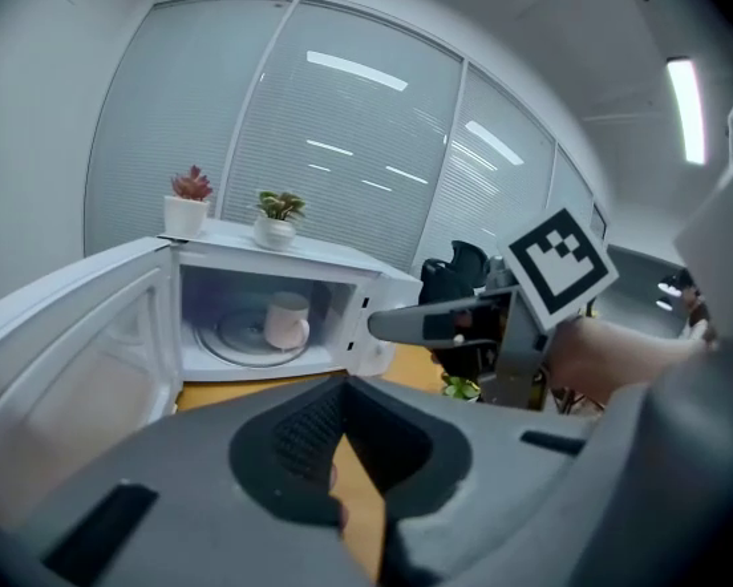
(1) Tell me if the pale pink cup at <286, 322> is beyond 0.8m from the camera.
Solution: no
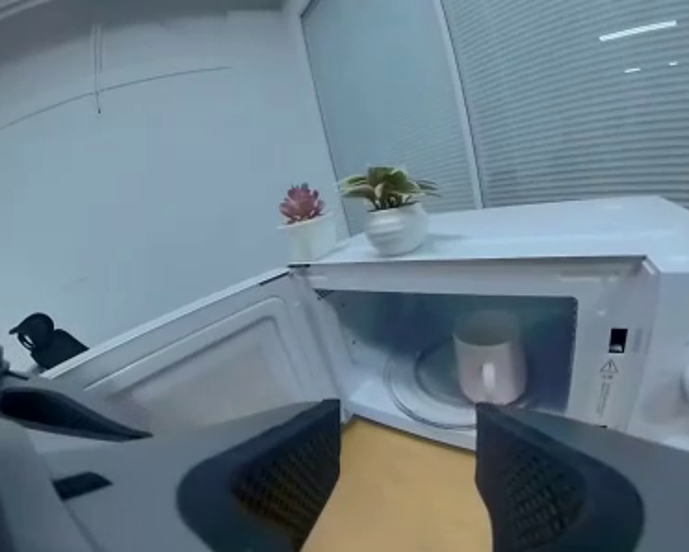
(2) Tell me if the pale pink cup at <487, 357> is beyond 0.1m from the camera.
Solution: yes
